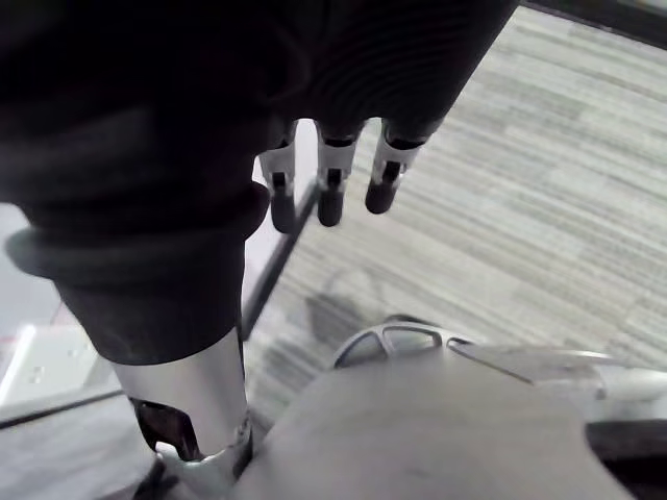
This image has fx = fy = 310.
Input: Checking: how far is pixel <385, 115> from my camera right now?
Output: Roughly 8.9 centimetres.
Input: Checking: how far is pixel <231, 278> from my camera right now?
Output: Roughly 6.8 centimetres.
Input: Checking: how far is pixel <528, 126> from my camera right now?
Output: Roughly 54.4 centimetres.
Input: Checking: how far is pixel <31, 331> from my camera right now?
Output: Roughly 28.4 centimetres.
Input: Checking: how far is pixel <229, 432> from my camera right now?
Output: Roughly 9.1 centimetres.
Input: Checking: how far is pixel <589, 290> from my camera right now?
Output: Roughly 48.8 centimetres.
